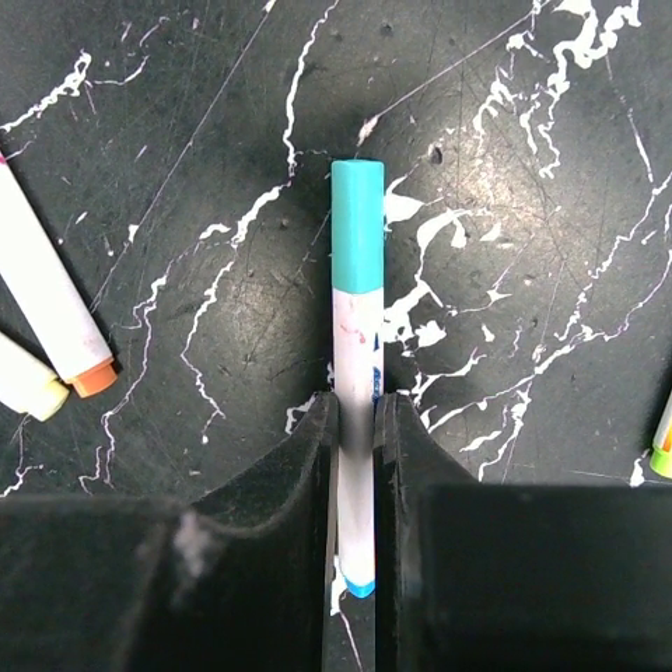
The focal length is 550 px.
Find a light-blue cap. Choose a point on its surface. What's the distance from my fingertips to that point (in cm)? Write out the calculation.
Where the fingertips would meet: pixel (362, 403), depth ≈ 14.9 cm
Light-blue cap: pixel (356, 178), depth ≈ 12.1 cm
Ahead = object depth − fingertip depth = 12.1 − 14.9 = -2.8 cm
Right of the fingertips ≈ 0.0 cm
Down from the fingertips ≈ -5.2 cm
Total distance = √(ahead² + right² + down²) = √((-2.8)² + 0.0² + (-5.2)²) = 5.9 cm
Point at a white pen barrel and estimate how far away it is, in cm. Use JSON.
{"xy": [7, 371], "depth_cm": 13.9}
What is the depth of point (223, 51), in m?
0.123
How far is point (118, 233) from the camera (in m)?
0.135
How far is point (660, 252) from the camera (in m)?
0.141
